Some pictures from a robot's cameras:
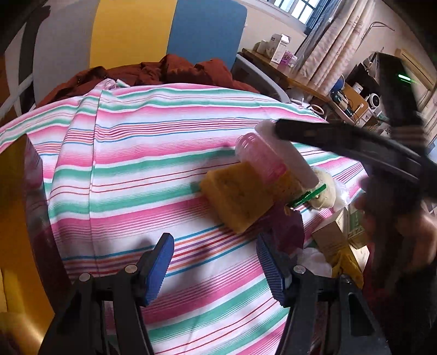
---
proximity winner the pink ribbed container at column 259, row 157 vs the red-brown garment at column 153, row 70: The pink ribbed container
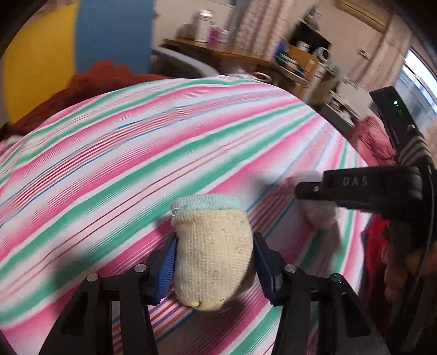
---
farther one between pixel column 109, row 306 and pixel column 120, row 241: Pixel column 120, row 241
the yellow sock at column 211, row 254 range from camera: 87 mm
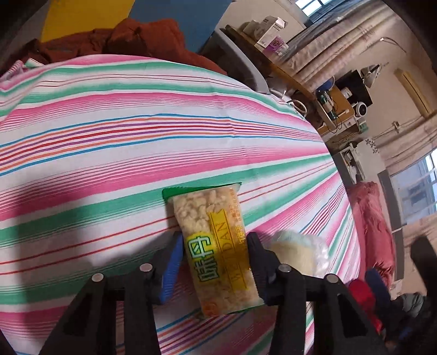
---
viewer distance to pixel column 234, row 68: 455 mm
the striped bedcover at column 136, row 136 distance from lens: 132 mm
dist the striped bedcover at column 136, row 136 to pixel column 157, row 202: 62 mm
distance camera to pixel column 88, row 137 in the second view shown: 163 mm
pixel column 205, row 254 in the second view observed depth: 88 mm
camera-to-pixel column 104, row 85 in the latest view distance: 126 mm
